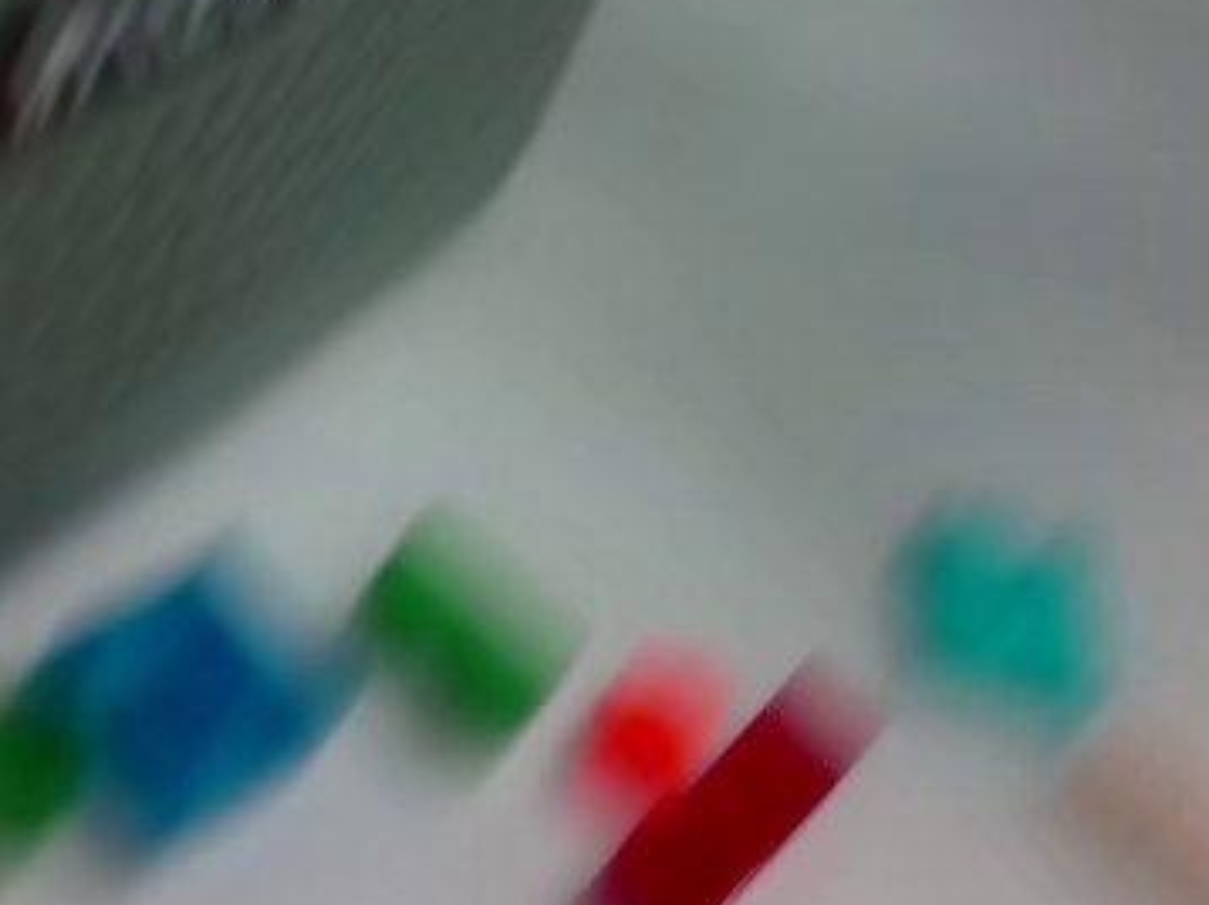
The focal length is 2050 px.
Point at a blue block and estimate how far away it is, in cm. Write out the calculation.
Location: (187, 690)
Opposite edges: (122, 609), (264, 782)
Size in the image = √((264 − 122)² + (782 − 609)²) = 224 px
True size ≈ 3.2 cm
Distance = focal length × true size / size in the image = 2050 × 3.2 / 224 = 29.3 cm
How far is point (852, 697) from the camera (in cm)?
34.8
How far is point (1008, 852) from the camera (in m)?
0.33
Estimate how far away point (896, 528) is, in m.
0.38
